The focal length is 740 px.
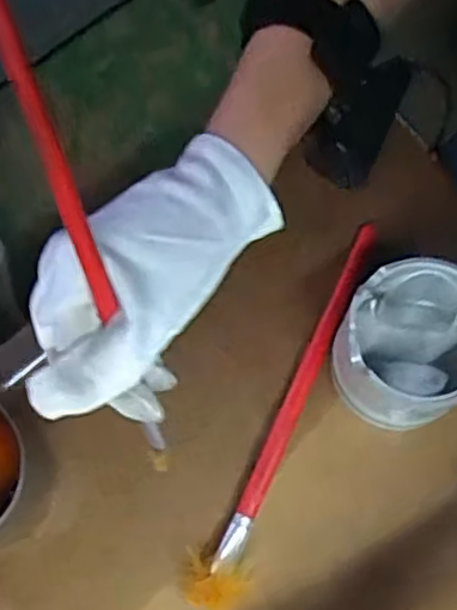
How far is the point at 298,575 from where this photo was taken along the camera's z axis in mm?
471

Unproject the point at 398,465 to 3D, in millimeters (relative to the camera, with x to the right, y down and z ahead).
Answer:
(116, 109, 493)

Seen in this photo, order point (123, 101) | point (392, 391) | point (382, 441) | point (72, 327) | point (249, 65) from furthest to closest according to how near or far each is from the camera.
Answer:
point (123, 101), point (382, 441), point (392, 391), point (249, 65), point (72, 327)

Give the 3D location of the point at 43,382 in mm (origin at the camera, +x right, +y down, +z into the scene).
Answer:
(-79, 34, 315)

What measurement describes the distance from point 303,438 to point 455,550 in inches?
4.94

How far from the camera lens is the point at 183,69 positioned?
1.830m

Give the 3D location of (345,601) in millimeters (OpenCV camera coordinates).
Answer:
(78, 197, 471)

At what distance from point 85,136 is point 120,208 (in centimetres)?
148.4

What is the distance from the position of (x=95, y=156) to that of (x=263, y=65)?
1.481m

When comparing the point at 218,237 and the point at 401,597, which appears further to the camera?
the point at 401,597

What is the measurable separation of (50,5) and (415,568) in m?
1.325

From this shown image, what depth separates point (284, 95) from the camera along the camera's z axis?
37.8 cm

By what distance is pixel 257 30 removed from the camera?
1.265ft

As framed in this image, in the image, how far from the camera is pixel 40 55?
1565mm

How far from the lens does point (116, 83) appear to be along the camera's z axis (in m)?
1.728

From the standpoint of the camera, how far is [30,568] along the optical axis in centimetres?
46.9

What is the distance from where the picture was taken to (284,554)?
1.552ft

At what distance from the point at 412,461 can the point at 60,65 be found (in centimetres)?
135.6

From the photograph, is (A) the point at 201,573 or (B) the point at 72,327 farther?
(A) the point at 201,573

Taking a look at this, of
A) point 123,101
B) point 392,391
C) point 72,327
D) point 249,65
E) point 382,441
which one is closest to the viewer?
point 72,327

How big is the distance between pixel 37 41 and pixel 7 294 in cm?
49.5

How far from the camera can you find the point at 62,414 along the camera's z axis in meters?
0.314
